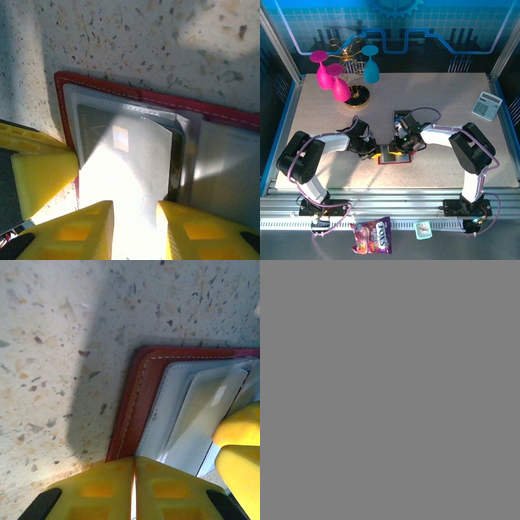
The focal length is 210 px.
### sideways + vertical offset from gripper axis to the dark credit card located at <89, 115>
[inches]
Correction is 0.9 in left and 1.3 in up.

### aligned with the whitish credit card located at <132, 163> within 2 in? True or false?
True

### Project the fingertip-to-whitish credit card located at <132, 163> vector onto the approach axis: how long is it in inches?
0.4 in more.

